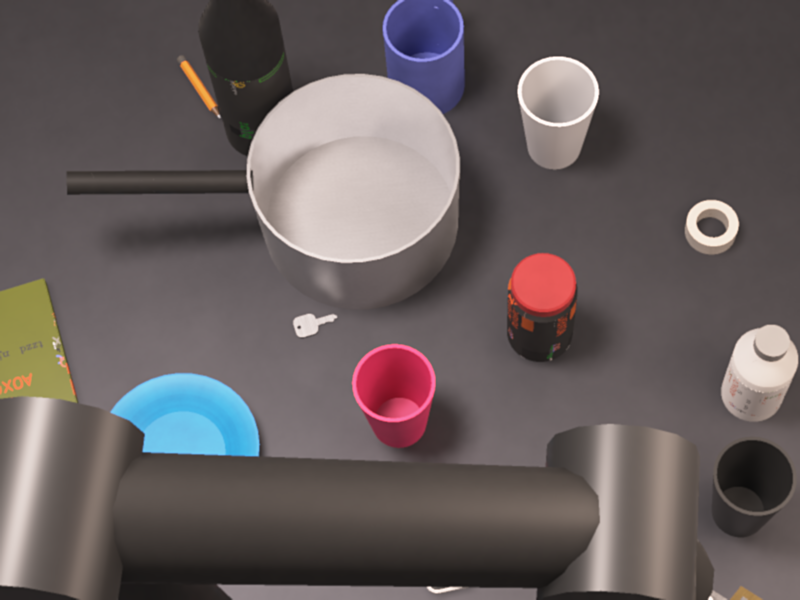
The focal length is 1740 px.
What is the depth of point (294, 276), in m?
1.677
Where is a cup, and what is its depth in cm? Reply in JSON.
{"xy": [750, 485], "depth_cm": 159.6}
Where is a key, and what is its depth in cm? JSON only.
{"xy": [310, 324], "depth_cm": 169.1}
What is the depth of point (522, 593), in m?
1.578
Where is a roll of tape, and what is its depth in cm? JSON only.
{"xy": [714, 212], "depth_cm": 171.2}
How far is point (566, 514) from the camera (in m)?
1.026
